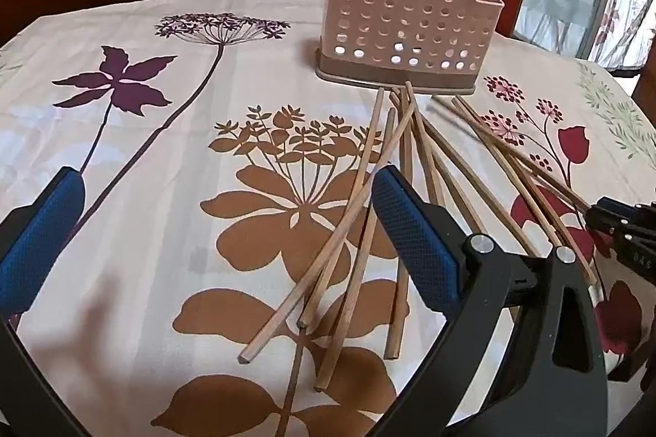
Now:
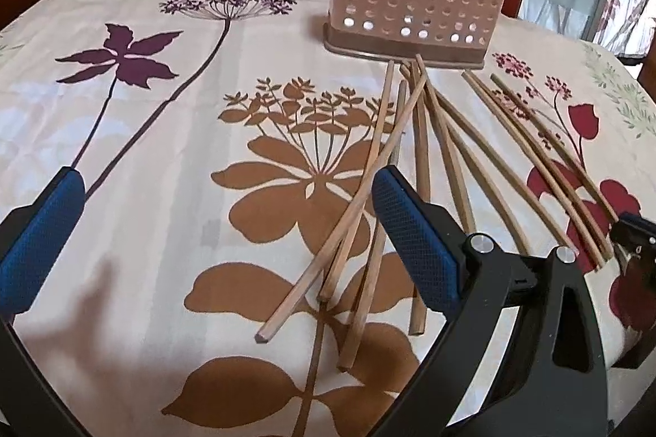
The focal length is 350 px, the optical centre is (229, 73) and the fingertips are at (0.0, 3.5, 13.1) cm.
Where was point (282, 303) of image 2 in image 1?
[264, 327]
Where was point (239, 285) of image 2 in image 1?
[224, 309]
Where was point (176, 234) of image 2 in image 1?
[166, 259]
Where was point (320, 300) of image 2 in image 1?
[300, 325]
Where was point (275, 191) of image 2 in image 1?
[261, 221]
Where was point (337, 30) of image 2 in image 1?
[329, 58]
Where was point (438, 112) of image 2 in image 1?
[425, 140]
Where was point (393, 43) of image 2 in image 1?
[384, 71]
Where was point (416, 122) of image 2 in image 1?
[402, 151]
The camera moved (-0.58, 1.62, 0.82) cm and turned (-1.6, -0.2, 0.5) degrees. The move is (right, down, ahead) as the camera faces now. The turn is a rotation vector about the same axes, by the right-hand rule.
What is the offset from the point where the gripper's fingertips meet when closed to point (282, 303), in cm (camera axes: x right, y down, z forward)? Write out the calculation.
Match in image 1: (264, 327)
Lens distortion: too large to triangulate
Estimated depth ≈ 14.2 cm
Right of the camera ≈ 2.6 cm
Down from the camera ≈ 11.2 cm
From the fingertips = (right, down, depth) − fingertips = (2.6, 11.2, 14.2) − (0.0, 3.5, 13.1) = (2.6, 7.7, 1.1) cm
Between the fingers? no
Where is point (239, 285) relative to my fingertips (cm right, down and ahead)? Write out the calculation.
Match in image 1: (224, 309)
Lens distortion: too large to triangulate
Estimated depth ≈ 15.2 cm
Right of the camera ≈ 0.5 cm
Down from the camera ≈ 10.6 cm
From the fingertips = (right, down, depth) − fingertips = (0.5, 10.6, 15.2) − (0.0, 3.5, 13.1) = (0.5, 7.1, 2.1) cm
Between the fingers? no
